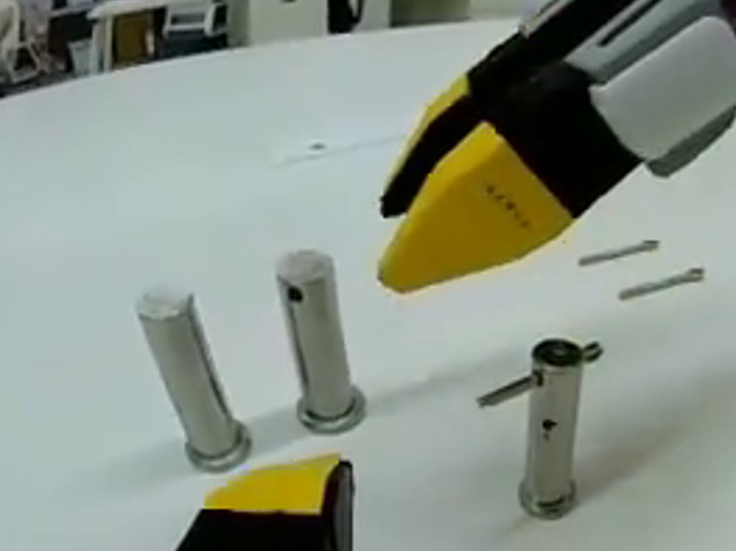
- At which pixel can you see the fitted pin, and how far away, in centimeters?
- (549,426), 15.2 cm
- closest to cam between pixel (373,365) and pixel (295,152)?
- Pixel (373,365).
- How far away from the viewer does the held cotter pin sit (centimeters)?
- I don't see a held cotter pin.
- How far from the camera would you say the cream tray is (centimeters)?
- I'd need a view that shows the cream tray, and this one doesn't.
